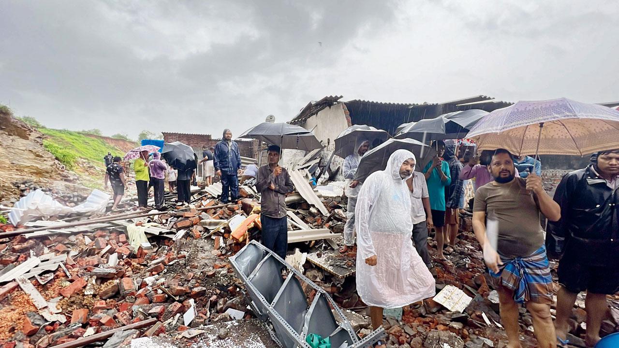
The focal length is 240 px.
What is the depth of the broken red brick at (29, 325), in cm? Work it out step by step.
Opposite edges: (24, 318), (38, 330)
Actual span ≈ 22.3 cm
Apparent span = sqrt((38 - 24)^2 + (330 - 318)^2) = 18 px
Distance = focal length * actual span / apparent span = 240 * 22.3 / 18 = 297.3 cm
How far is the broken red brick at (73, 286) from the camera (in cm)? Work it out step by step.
Opposite edges: (62, 295), (85, 280)
Actual span ≈ 42.2 cm
Apparent span = sqrt((85 - 62)^2 + (295 - 280)^2) = 27 px
Distance = focal length * actual span / apparent span = 240 * 42.2 / 27 = 375.1 cm
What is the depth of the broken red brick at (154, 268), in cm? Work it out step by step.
Opposite edges: (148, 272), (164, 265)
Actual span ≈ 29.5 cm
Apparent span = sqrt((164 - 148)^2 + (272 - 265)^2) = 17 px
Distance = focal length * actual span / apparent span = 240 * 29.5 / 17 = 416.5 cm
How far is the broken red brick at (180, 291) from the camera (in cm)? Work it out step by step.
Opposite edges: (169, 290), (189, 290)
Actual span ≈ 29.0 cm
Apparent span = 189 - 169 = 20 px
Distance = focal length * actual span / apparent span = 240 * 29.0 / 20 = 348.0 cm
